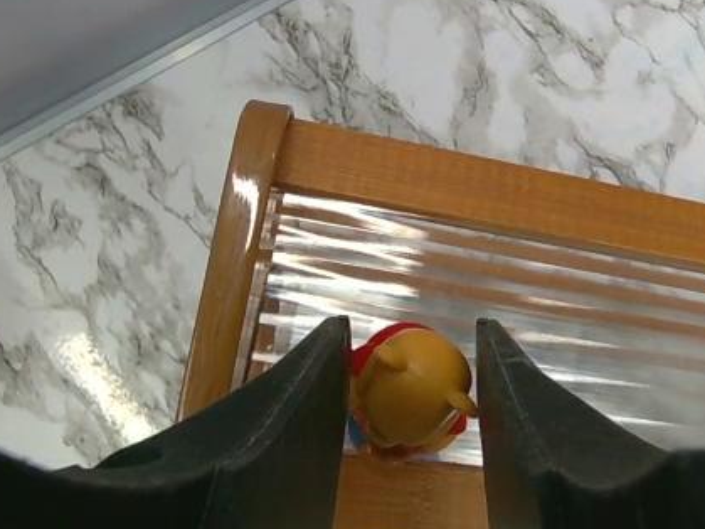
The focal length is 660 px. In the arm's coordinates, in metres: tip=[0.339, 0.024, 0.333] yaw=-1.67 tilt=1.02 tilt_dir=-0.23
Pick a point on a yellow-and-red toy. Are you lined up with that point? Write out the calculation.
Yellow-and-red toy: pixel (409, 405)
Spot straight below the gripper: (410, 337)
Offset right in the picture ~ -0.003 m
Offset up in the picture ~ -0.013 m
Picture right, in the arm's axes = (cos(yaw), sin(yaw)) = (cos(-1.67), sin(-1.67)) = (-0.099, -0.995)
Picture up, in the arm's axes = (-sin(yaw), cos(yaw)) = (0.995, -0.099)
Move = offset right * picture right + offset up * picture up = -0.003 * (-0.099, -0.995) + (-0.013) * (0.995, -0.099) = (-0.013, 0.004) m
Target = tip + move = (0.339, 0.024) + (-0.013, 0.004) = (0.326, 0.028) m
Length of the move = sqrt((-0.013)**2 + 0.004**2) = 0.014 m
Lined up (within 0.02 m)? 0.014 < 0.02, so yes
